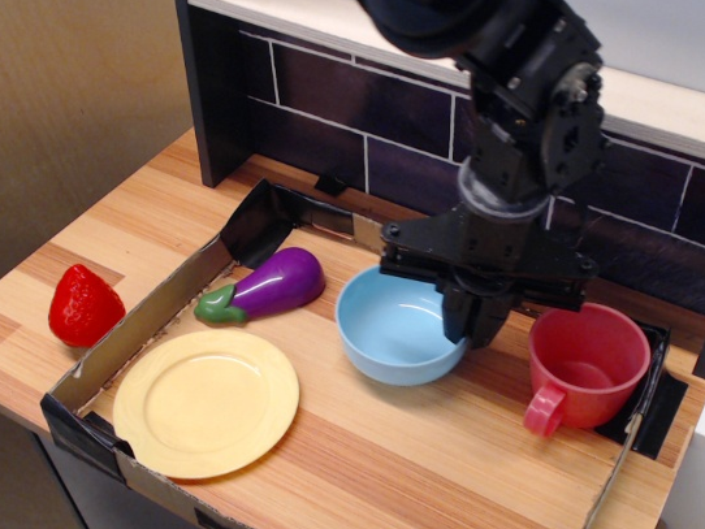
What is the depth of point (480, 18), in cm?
20.9
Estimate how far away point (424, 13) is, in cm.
21.1
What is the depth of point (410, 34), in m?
0.21
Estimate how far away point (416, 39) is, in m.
0.22
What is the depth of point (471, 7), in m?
0.21
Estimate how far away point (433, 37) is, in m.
0.21
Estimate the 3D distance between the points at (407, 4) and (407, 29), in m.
0.007
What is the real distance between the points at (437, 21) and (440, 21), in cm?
0.1
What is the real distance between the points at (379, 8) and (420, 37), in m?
0.02
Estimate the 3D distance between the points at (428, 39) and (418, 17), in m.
0.007
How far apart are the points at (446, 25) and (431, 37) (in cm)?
0.5
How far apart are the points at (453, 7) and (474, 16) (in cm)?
0.6
